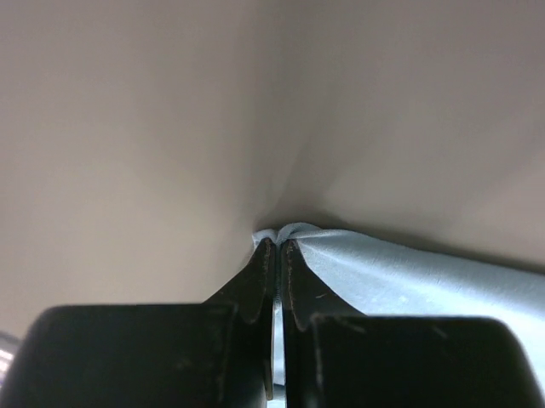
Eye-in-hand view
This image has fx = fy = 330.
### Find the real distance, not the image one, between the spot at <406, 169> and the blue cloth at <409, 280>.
0.053 m.

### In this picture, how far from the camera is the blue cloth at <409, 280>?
0.147 m.

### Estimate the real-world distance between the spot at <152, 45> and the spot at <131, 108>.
0.028 m.

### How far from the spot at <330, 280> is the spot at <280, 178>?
0.056 m.

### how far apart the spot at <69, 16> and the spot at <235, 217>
0.099 m.

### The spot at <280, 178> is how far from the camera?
0.138 m.

